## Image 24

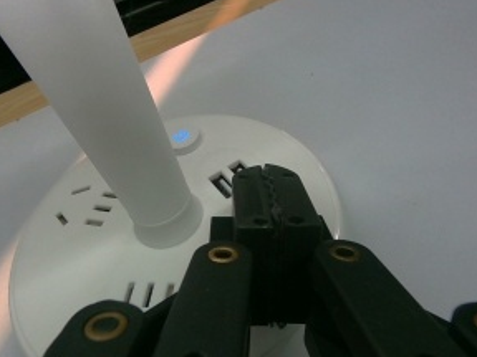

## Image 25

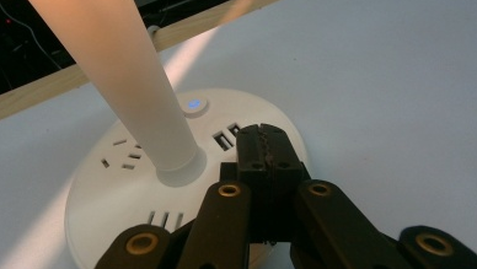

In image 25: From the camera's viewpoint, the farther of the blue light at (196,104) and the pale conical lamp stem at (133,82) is the blue light.
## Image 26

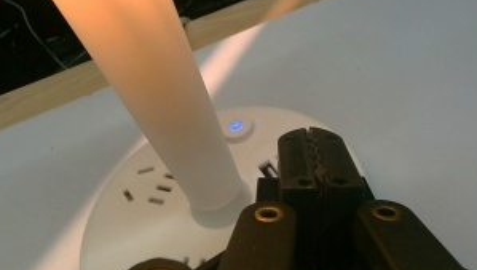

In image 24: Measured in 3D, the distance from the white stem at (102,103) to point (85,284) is 6.3 centimetres.
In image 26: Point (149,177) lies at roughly 15.8 centimetres from the camera.
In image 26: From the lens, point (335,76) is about 22.4 centimetres away.
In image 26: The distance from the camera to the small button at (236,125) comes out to 16.7 centimetres.
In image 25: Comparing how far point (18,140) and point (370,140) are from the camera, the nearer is point (370,140).
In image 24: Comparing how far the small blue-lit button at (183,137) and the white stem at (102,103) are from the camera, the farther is the small blue-lit button.
